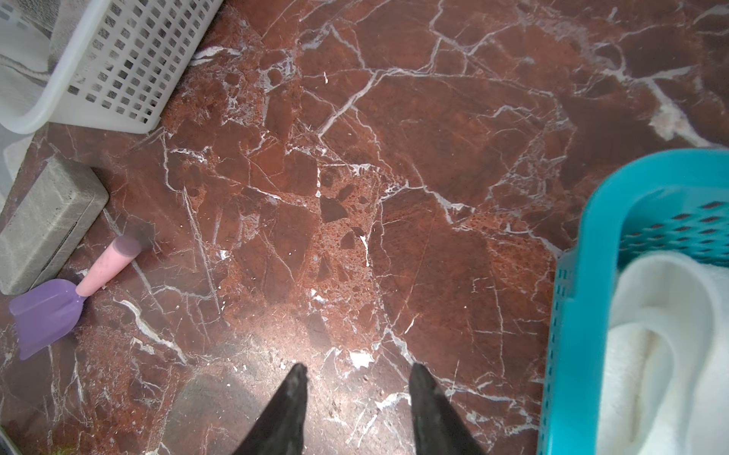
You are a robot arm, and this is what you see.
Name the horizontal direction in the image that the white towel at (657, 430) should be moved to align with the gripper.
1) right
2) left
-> 2
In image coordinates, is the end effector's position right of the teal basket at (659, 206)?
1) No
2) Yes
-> 1
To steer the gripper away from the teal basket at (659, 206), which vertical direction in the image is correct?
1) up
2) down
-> 2
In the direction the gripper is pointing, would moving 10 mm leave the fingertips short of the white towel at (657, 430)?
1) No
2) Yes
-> 2
